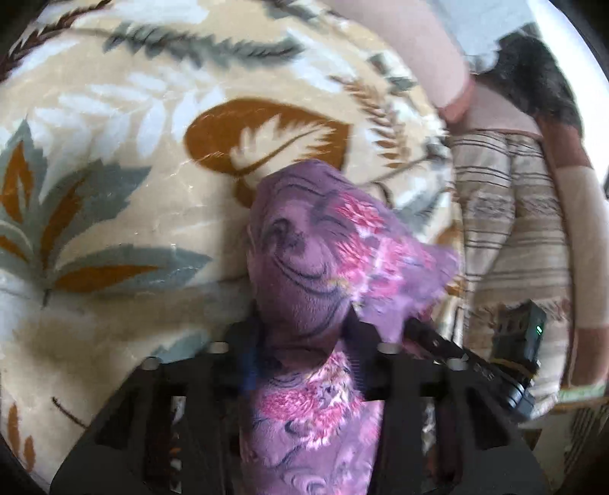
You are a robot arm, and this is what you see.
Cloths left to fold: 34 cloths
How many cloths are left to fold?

There are 34 cloths left to fold.

Q: distance between the leaf-print blanket at [133, 171] and point [121, 241]? Measure in cm.

Approximately 4.1 cm.

Determine whether point [263, 431] is positioned farther from the camera than point [381, 388].

Yes.

Distance of the purple floral cloth at [304, 266] from camera < 15 cm?

Yes.

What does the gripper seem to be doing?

It seems to be grasping or handling a piece of cloth, perhaps to pick it up or fold it.

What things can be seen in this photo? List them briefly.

Purple floral cloth, leaf-print fabric, black gripper, striped fabric, black device

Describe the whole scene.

A black gripper reaches in from the bottom around a bunched purple cloth with pink flowers. Beneath it is a cream fabric surface printed with brown and grey leaves. On the right there is a striped, patterned fabric and a small black device with a green light.

Which of these is closer to the viewer: point [158, 384] or the leaf-print blanket at [133, 171]?

Point [158, 384].

